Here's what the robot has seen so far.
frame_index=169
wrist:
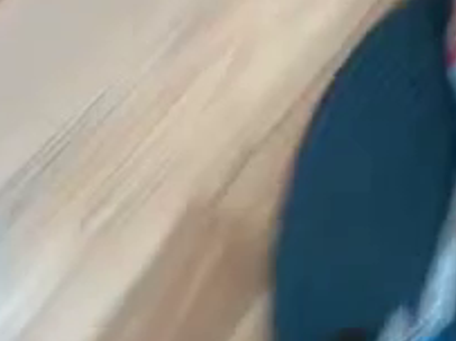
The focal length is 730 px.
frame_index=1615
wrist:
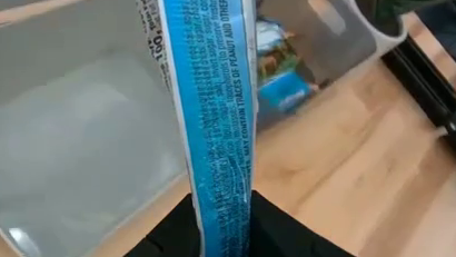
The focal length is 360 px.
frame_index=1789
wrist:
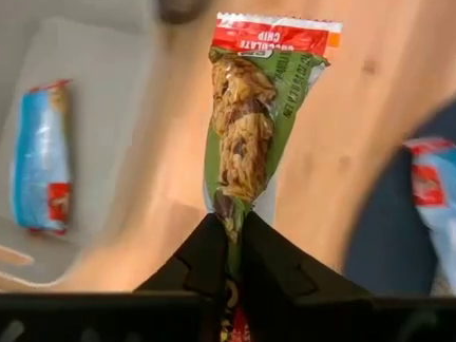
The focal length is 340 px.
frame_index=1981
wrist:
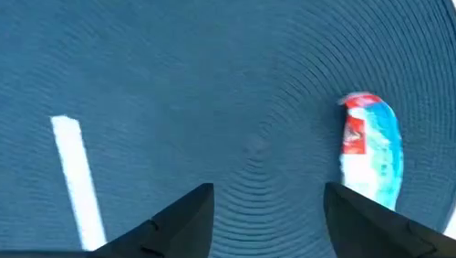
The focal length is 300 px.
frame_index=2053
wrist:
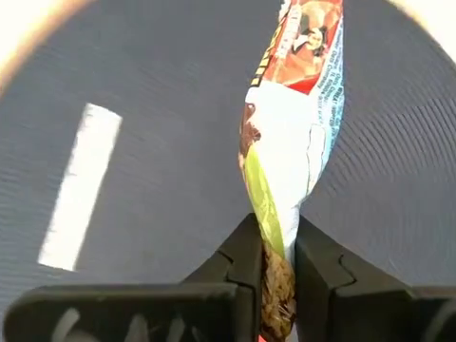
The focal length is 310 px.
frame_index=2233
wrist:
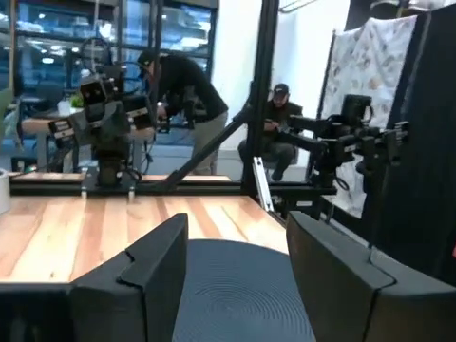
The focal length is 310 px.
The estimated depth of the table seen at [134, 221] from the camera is 60.5 centimeters.
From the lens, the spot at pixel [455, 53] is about 189.1 centimeters away.
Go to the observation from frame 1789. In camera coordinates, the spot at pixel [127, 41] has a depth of 27.3 centimeters.
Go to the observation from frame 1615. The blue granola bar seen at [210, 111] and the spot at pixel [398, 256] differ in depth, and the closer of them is the blue granola bar seen at [210, 111].
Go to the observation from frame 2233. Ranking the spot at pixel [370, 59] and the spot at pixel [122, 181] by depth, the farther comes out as the spot at pixel [370, 59].
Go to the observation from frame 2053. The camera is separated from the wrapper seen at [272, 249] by 7.8 centimeters.
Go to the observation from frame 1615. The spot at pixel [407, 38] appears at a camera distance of 58.7 centimeters.
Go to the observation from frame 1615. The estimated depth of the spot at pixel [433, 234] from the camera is 44.0 centimeters.
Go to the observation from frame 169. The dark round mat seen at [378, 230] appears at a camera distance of 26.9 centimeters.
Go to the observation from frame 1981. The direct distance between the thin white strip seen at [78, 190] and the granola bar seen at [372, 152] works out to 20.2 centimeters.
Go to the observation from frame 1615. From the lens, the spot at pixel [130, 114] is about 31.0 centimeters away.
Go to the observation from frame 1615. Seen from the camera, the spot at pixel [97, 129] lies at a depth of 28.9 centimeters.
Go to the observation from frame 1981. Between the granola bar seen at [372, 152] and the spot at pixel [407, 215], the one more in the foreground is the granola bar seen at [372, 152].
